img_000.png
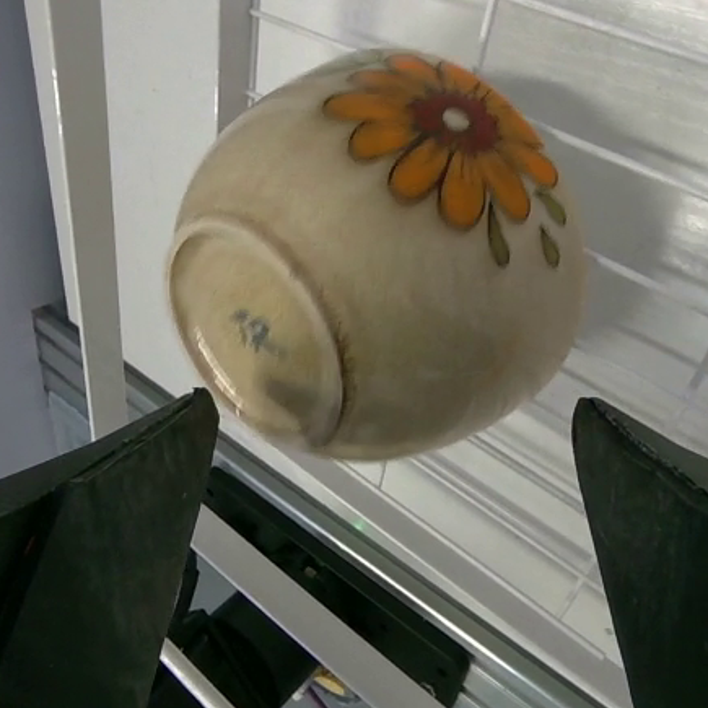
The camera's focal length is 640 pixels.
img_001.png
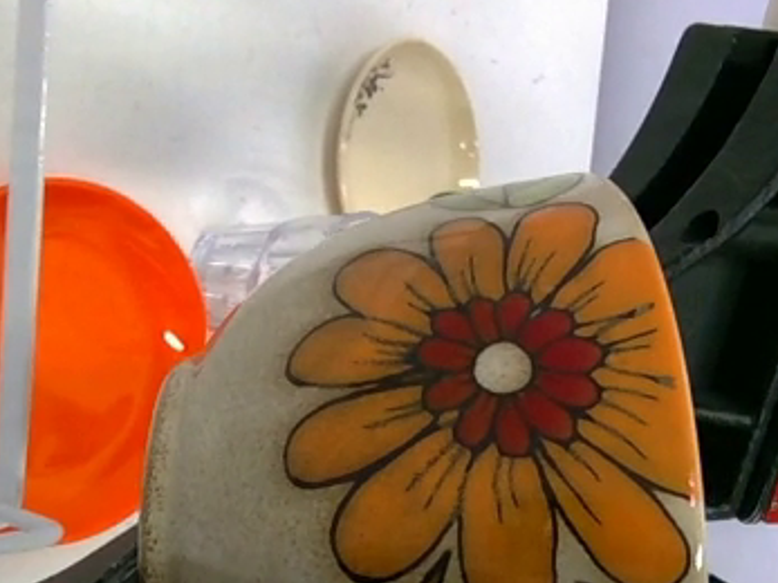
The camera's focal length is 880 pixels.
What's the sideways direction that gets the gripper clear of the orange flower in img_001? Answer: Left
